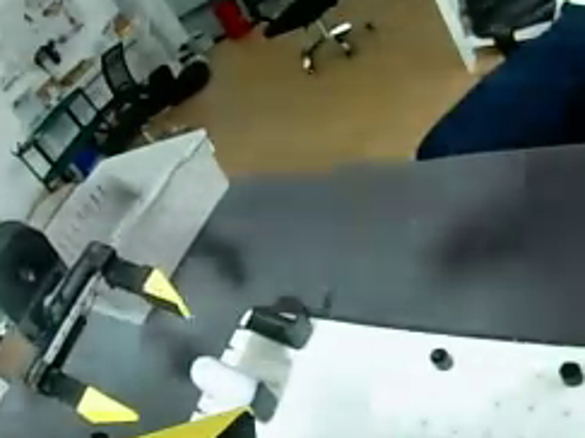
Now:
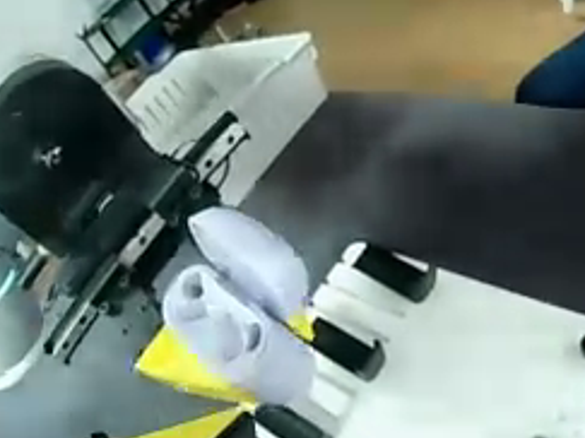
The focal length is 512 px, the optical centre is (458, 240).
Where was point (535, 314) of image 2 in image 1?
[393, 340]
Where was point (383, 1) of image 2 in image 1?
[299, 88]
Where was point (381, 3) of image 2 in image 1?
[297, 91]
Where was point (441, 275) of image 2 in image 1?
[316, 323]
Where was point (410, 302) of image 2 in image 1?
[293, 349]
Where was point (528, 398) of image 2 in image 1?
[393, 411]
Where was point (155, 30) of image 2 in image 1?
[86, 141]
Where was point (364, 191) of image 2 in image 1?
[258, 261]
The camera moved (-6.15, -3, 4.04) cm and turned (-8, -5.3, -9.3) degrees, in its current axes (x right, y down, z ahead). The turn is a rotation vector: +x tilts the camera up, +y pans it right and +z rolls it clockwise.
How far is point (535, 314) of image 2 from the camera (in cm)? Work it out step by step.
In image 1: (393, 340)
Lens distortion: small
Without the rotation = (393, 340) rotated by (8, 5.3, 9.3) degrees = (432, 259)
Parallax in x = 432 - 535 = -103 px
Pixels from centre = 432 - 458 = -26 px
Depth = (focal length * move right - pixels from centre * move ahead) / parallax = (512 * (-6.15) - (-26) * 4.04) / (-103) = (-3148.8 - (-105.04)) / (-103) = -3043.76 / (-103) = 29.6 cm
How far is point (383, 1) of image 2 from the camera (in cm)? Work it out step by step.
In image 1: (299, 88)
Lens distortion: too large to triangulate
Depth by eye: about 256.3 cm
